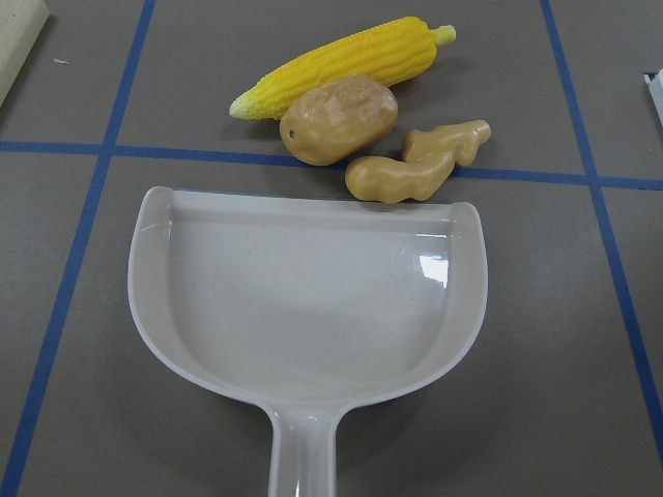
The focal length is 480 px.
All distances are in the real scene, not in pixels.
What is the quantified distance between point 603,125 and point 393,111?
8.10 inches

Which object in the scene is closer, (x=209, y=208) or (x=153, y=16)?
(x=209, y=208)

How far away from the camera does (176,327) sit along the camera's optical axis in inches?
12.56

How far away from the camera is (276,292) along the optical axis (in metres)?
0.334

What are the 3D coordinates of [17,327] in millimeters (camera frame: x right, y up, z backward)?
(-206, -50, -314)

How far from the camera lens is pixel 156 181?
1.217 ft

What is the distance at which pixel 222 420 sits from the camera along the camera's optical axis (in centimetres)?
29.6

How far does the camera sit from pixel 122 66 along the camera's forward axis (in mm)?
421

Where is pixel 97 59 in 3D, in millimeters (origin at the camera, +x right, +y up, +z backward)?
(-206, 169, -423)

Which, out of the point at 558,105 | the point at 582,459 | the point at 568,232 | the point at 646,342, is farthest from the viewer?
the point at 558,105

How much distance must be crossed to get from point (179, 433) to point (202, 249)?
12.4 centimetres

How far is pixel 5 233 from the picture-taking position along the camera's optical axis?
34.3 centimetres

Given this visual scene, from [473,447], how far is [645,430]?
0.116 metres

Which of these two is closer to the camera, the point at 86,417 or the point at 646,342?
the point at 86,417

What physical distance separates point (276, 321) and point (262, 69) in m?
0.236

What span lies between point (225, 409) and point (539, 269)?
0.243 meters

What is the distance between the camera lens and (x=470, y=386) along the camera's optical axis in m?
0.315

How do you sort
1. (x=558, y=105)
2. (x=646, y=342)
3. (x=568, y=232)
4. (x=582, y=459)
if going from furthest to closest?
(x=558, y=105)
(x=568, y=232)
(x=646, y=342)
(x=582, y=459)

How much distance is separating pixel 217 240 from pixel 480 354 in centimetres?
20.0

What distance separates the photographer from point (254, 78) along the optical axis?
425 mm

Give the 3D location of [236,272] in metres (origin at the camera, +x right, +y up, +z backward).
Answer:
(-0.067, -0.015, -0.339)

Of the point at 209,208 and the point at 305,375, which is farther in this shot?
the point at 209,208

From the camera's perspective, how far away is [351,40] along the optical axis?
388 millimetres
